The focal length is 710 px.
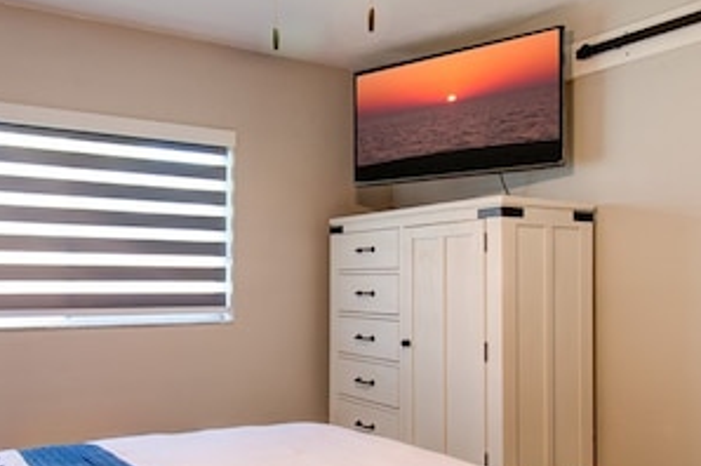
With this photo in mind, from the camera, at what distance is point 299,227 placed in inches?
147

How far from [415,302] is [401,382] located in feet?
1.24

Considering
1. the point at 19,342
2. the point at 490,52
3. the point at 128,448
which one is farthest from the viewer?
the point at 490,52

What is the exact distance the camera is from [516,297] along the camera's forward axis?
2893 mm

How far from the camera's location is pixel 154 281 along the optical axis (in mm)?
3263

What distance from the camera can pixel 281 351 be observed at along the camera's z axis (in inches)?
142

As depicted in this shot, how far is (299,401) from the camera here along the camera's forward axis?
3662 millimetres

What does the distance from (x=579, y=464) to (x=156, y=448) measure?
1842mm

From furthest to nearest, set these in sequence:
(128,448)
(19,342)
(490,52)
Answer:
1. (490,52)
2. (19,342)
3. (128,448)

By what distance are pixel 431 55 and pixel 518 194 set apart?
802 mm

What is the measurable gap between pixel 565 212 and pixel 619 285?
0.37 metres

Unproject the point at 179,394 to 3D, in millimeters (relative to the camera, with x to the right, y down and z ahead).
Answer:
(-814, 766, 3245)

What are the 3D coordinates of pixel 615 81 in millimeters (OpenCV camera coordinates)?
(1056, -612, 3121)

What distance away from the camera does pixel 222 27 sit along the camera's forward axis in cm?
327

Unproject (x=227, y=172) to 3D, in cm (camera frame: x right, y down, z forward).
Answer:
(-63, -30, 352)

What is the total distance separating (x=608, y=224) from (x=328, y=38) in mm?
1532

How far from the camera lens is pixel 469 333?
2.97m

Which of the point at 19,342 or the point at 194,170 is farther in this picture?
the point at 194,170

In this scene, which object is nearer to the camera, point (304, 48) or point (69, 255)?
point (69, 255)

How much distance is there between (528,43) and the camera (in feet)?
10.7

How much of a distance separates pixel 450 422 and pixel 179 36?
2147mm

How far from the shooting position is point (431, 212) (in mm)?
3151
